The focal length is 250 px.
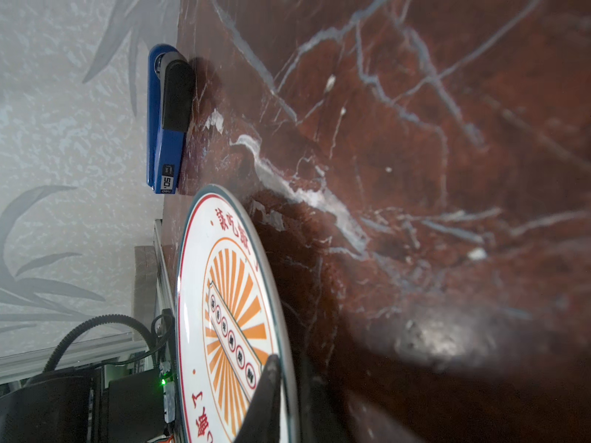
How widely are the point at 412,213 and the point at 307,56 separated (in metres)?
0.074

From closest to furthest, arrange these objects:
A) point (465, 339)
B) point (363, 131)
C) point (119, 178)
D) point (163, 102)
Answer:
point (465, 339) < point (363, 131) < point (163, 102) < point (119, 178)

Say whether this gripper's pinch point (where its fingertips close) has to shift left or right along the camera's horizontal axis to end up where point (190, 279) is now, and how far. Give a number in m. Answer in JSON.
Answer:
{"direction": "left", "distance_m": 0.084}

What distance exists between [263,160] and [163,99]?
182 mm

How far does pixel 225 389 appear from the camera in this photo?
0.502 ft

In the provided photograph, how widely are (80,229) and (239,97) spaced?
0.464 metres

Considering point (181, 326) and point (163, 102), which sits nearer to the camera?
point (181, 326)

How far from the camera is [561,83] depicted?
0.145 ft

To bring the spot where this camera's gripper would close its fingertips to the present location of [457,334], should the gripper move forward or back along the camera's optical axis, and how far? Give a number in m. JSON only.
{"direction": "back", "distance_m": 0.038}

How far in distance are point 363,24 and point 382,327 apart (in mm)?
85

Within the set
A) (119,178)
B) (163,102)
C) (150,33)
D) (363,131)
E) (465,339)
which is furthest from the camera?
(119,178)

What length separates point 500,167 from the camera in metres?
0.051

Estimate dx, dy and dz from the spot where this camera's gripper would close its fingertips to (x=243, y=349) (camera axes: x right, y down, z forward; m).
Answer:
(-0.023, 0.012, 0.038)

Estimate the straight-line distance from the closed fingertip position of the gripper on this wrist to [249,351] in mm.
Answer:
40

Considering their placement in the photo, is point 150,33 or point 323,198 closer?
point 323,198

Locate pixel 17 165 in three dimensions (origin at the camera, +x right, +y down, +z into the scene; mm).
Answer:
(-423, -79, 363)

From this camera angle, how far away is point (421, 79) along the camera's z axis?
6.4cm

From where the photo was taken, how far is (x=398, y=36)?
0.069 metres

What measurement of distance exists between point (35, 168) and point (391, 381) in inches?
21.42

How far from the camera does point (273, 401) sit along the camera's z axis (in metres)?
0.070

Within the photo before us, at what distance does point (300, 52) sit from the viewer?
0.345ft

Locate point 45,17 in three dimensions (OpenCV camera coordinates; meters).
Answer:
(-0.329, -0.252, 0.318)

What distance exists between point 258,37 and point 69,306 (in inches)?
24.28

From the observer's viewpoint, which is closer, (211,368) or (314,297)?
(314,297)

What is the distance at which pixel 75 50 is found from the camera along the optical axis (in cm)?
34.5

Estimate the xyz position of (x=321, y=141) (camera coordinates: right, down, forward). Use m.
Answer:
(0.009, -0.028, 0.093)

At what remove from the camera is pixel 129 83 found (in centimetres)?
39.0
